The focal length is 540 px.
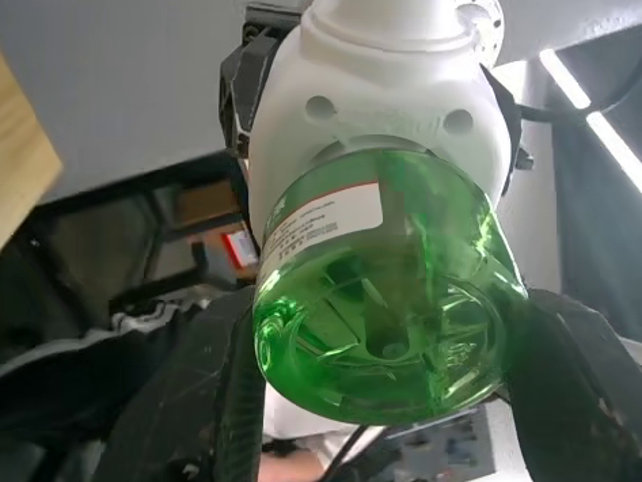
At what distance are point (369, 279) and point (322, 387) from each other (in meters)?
0.022

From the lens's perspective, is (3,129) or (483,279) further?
(3,129)

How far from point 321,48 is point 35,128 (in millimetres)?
524

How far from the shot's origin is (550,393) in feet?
0.234

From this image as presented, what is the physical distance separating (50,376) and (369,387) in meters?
0.999

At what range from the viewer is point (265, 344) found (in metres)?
0.078

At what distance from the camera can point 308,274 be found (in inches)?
2.87

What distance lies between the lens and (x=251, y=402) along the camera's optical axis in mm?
74

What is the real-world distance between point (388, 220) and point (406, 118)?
33 mm

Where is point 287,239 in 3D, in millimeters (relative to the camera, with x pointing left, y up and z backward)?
(5, 0, -81)

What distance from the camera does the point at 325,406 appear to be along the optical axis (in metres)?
0.085

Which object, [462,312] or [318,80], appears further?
[318,80]

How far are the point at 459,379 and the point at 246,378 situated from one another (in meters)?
0.033

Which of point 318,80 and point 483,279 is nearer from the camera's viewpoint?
point 483,279

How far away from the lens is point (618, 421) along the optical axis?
0.059 meters

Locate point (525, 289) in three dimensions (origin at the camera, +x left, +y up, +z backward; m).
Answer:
(-0.032, -0.008, -0.082)

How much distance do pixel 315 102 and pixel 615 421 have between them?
71mm

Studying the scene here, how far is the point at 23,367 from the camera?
0.952m

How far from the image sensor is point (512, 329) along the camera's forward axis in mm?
77

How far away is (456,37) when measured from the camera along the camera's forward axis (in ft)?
0.323

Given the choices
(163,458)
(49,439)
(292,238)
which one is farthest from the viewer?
(49,439)

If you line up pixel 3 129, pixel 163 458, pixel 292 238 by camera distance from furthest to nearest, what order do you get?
1. pixel 3 129
2. pixel 292 238
3. pixel 163 458

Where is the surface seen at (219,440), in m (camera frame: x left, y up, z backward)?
(0.012, -0.023, -0.061)
